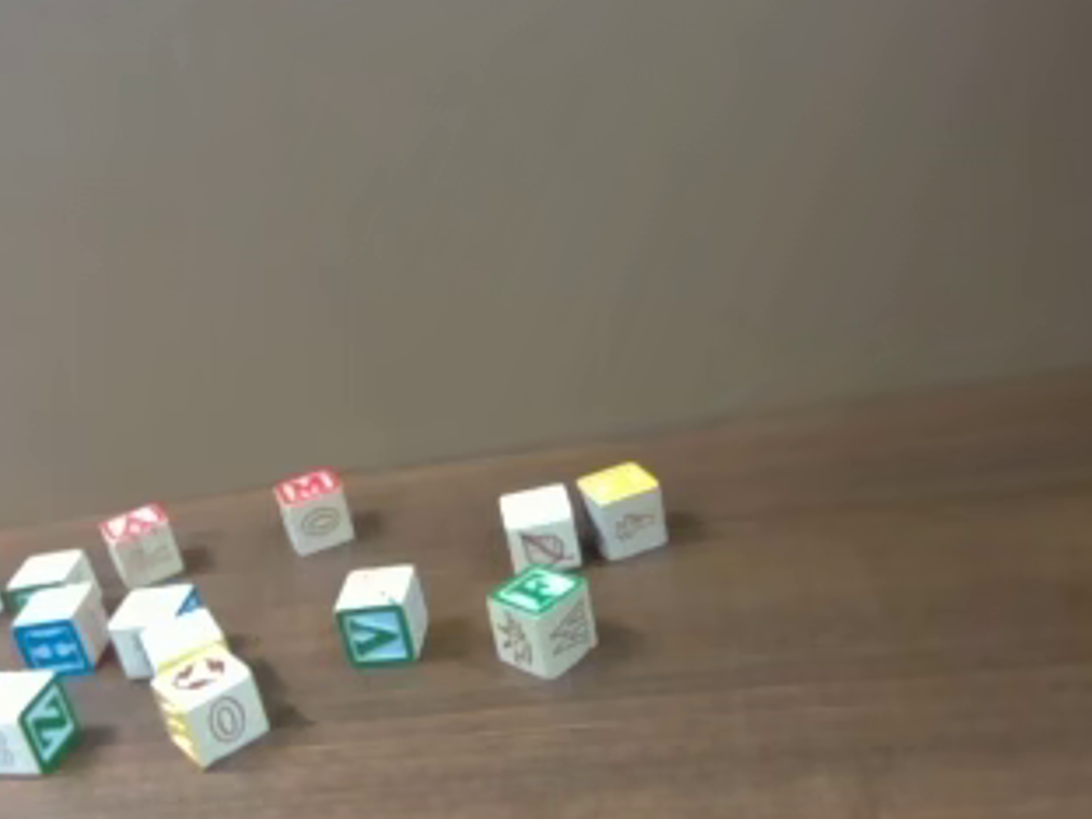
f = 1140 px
<question>Could you tell me the width of the green-faced cube at pixel (537, 607)? Tell me briefly.</question>
<answer>The green-faced cube at pixel (537, 607) measures 3.8 centimeters across.</answer>
<question>what depth is the green-faced cube at pixel (537, 607) at
Tell me briefly.</question>
<answer>The depth of the green-faced cube at pixel (537, 607) is 43.3 centimeters.</answer>
